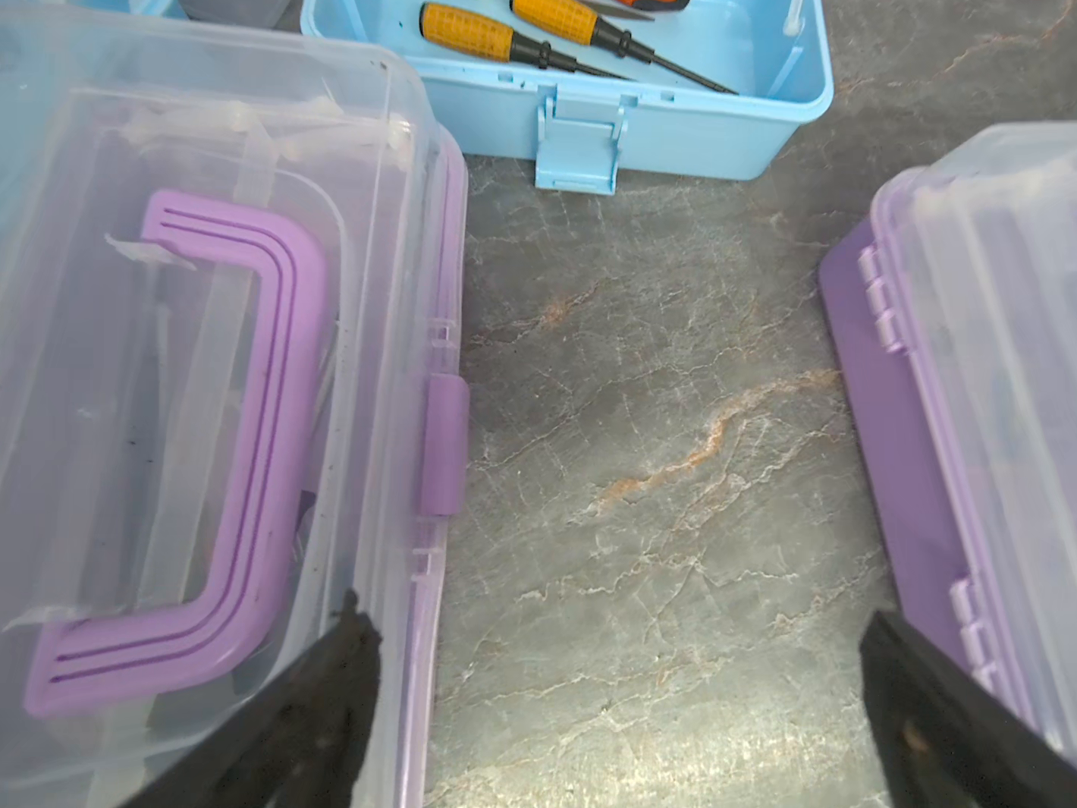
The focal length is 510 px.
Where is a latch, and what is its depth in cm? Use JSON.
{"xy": [580, 123], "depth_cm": 27.2}
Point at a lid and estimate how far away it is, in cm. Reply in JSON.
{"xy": [160, 350], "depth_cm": 14.6}
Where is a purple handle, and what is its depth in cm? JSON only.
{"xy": [105, 660], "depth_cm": 12.2}
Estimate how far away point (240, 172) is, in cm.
17.3
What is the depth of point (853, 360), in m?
0.299
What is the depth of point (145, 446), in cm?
13.9
